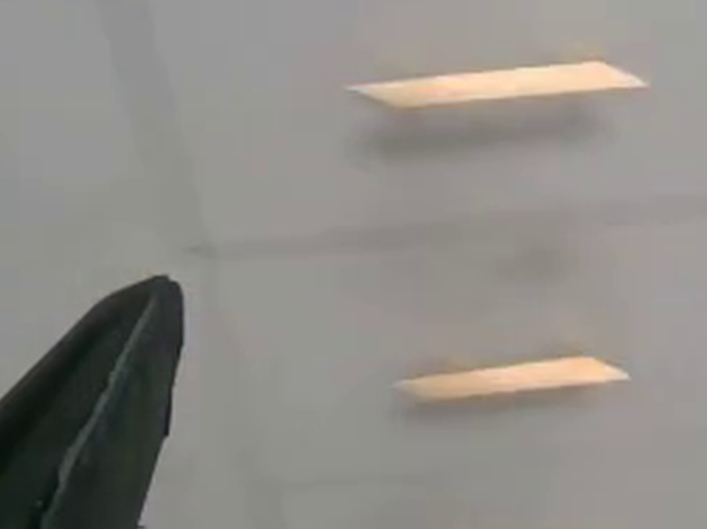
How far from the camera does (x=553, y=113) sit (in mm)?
567

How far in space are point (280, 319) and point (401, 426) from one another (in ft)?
0.456

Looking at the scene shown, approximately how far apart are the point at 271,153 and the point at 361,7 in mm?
107

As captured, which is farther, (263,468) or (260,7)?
(263,468)

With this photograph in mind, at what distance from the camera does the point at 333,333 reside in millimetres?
663

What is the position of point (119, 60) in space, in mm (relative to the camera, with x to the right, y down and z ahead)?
(-129, -114, 546)

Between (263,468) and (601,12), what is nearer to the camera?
(601,12)

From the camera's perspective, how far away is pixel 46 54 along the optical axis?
1.784 ft

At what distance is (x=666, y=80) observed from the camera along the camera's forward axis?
0.556m

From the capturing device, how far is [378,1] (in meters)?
0.526

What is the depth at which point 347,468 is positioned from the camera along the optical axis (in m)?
0.744

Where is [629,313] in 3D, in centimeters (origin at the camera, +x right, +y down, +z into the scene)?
(20.2, 3.6, 65.6)

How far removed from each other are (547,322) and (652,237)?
9.7 cm

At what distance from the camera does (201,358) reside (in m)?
0.675

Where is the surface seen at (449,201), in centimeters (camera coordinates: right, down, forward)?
(6.3, -4.1, 60.1)

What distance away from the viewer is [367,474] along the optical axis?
749mm

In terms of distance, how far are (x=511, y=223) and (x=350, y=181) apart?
11.1 centimetres

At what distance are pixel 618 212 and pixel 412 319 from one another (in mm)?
161

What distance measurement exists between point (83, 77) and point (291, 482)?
0.362 m

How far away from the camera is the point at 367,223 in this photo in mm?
610
